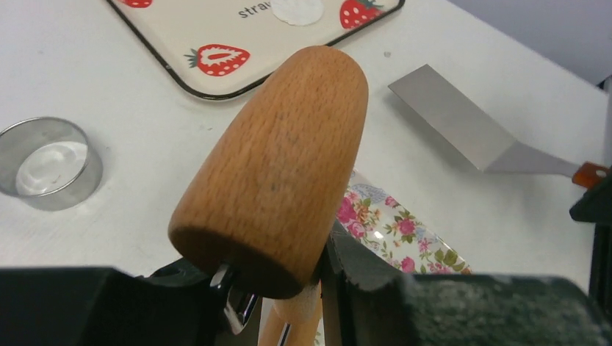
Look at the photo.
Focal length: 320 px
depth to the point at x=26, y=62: 30.9 centimeters.
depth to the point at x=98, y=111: 30.3 centimeters.
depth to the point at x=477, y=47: 46.9 centimeters.
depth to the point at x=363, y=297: 4.1 centimeters.
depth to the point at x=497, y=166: 31.5 centimeters.
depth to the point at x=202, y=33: 36.6 centimeters.
